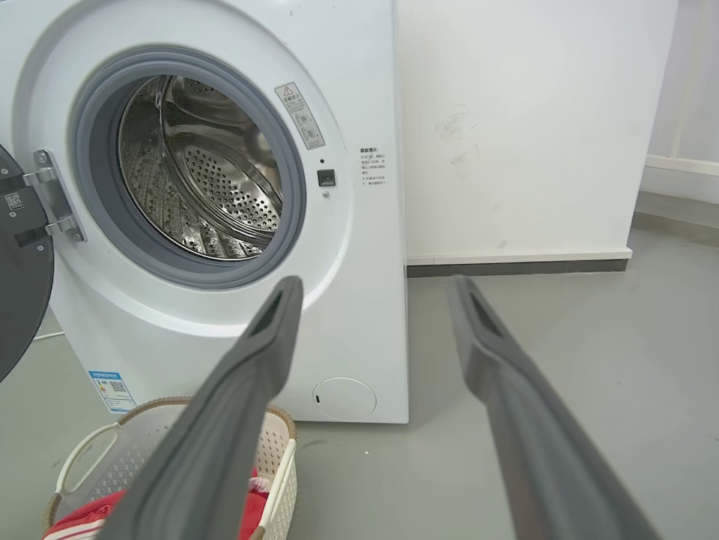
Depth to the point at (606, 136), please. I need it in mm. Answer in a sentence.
From the lens, the point at (606, 136) is about 934 millimetres away.

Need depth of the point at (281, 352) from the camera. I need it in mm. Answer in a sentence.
Seen from the camera, the point at (281, 352) lies at a depth of 90 millimetres.

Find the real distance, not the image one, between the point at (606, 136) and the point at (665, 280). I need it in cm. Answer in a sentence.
Going straight from the point at (606, 136) to the point at (665, 280) covers 46.5 centimetres.

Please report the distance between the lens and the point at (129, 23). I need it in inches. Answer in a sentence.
The point at (129, 23) appears at a camera distance of 17.1 inches.

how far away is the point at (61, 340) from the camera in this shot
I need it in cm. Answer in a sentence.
The depth of the point at (61, 340) is 107.8 centimetres.

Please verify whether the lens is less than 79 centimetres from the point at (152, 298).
yes

